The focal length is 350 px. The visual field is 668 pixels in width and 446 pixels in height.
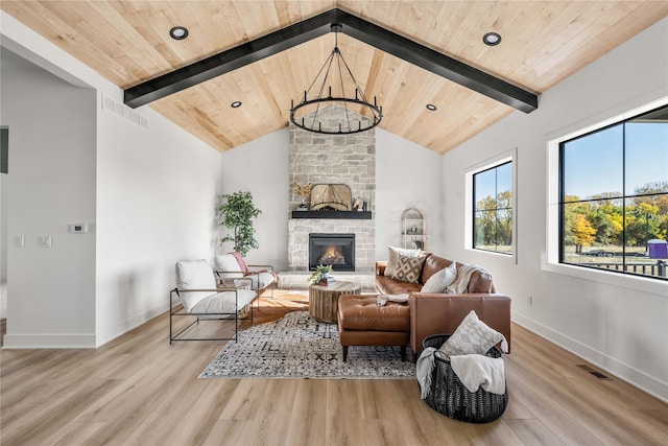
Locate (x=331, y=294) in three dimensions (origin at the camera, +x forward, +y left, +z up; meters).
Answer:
(4.24, 0.03, -0.87)

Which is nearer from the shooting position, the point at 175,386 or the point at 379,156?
the point at 175,386

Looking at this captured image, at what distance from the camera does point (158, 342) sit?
145 inches

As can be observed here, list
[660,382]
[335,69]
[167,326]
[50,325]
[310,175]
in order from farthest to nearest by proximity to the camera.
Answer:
[310,175] > [335,69] > [167,326] > [50,325] > [660,382]

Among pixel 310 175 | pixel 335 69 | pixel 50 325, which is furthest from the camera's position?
pixel 310 175

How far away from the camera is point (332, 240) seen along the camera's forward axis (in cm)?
720

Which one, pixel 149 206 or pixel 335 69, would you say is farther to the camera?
pixel 335 69

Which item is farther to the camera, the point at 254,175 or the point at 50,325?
the point at 254,175

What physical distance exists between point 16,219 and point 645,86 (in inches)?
227

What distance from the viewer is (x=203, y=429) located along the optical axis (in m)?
2.14

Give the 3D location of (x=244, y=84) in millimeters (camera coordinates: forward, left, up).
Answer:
(4871, 1258, 1958)

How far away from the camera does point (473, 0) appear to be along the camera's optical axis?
115 inches

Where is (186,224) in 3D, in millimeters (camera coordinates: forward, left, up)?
(5645, 2413, -17)

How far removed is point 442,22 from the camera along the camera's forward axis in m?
3.34

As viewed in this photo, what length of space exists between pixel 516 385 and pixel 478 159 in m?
3.84

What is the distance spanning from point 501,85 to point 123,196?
4.48m

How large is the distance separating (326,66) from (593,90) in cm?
354

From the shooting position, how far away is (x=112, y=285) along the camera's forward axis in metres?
3.76

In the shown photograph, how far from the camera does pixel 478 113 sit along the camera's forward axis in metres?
4.96

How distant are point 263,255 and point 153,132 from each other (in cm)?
347

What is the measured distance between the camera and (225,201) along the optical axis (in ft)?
24.3

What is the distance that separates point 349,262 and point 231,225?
2493 millimetres

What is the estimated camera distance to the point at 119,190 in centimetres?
388
